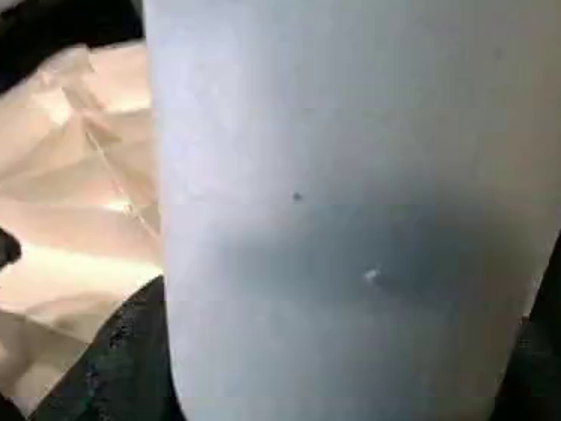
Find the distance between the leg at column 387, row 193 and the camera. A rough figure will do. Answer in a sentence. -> Measured from the camera, the leg at column 387, row 193 is 2 in away.
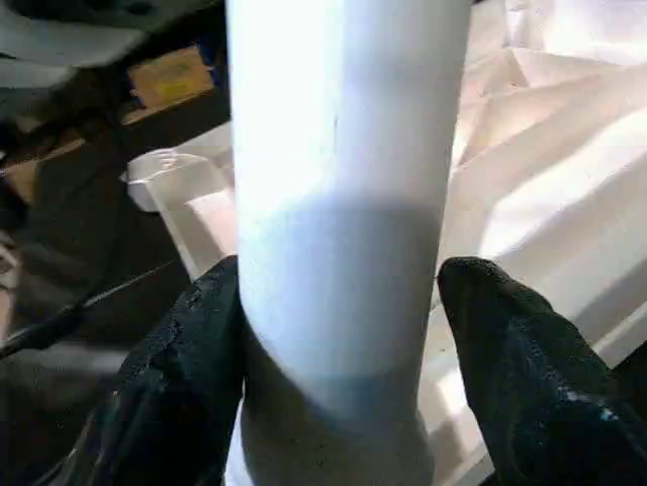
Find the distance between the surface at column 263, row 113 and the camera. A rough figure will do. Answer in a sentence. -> Measured from the camera, the surface at column 263, row 113 is 3 in away.
